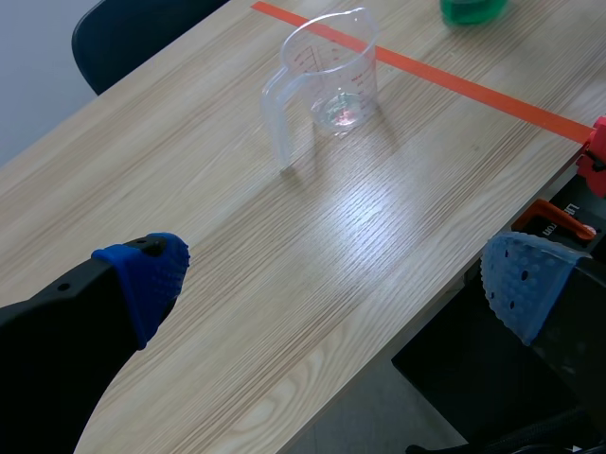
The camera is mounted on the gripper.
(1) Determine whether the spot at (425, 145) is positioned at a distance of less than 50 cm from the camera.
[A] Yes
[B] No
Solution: A
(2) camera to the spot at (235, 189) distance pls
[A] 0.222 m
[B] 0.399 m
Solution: B
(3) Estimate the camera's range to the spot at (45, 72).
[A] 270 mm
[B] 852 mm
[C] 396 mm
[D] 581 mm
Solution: B
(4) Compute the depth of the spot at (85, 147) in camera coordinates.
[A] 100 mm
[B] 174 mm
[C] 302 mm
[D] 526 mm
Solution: D
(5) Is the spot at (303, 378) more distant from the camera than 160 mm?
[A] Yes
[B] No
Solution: A
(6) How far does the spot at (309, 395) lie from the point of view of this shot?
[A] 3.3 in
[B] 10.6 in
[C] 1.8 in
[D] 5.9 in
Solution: B
